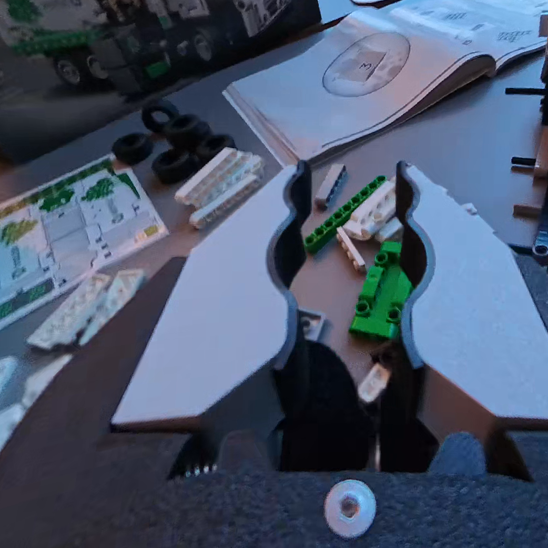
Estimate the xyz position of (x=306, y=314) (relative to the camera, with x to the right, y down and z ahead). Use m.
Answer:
(0.019, 0.018, 0.218)

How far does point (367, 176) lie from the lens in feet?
0.904

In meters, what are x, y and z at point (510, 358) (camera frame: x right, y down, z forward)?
(0.041, 0.014, 0.068)

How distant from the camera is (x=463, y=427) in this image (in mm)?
66

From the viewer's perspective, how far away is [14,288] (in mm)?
313

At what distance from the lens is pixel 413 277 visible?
4.09 inches

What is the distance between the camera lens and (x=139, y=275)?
0.906 ft

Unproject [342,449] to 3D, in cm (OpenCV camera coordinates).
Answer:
(2.9, 6.6, 17.2)

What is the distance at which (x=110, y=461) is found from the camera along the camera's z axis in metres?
0.068

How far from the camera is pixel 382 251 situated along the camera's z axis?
22.2 centimetres

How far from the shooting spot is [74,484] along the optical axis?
0.066m

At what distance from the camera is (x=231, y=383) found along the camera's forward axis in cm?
7.3
